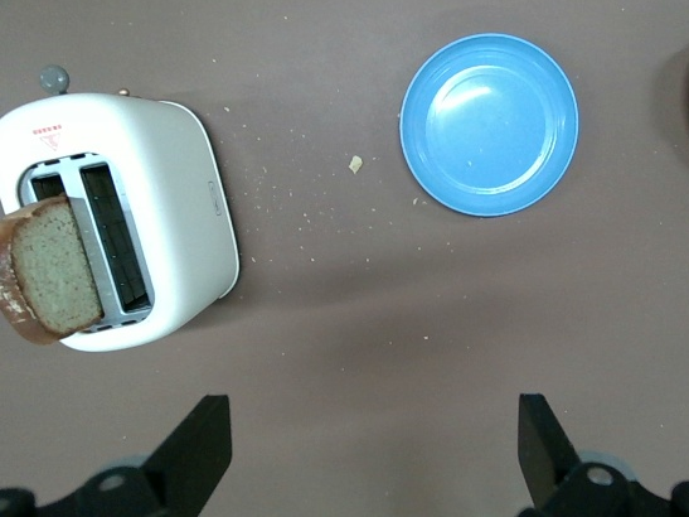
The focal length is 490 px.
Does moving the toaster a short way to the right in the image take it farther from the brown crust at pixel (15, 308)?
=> yes
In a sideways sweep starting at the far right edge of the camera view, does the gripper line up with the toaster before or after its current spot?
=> after
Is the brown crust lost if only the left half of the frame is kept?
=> no
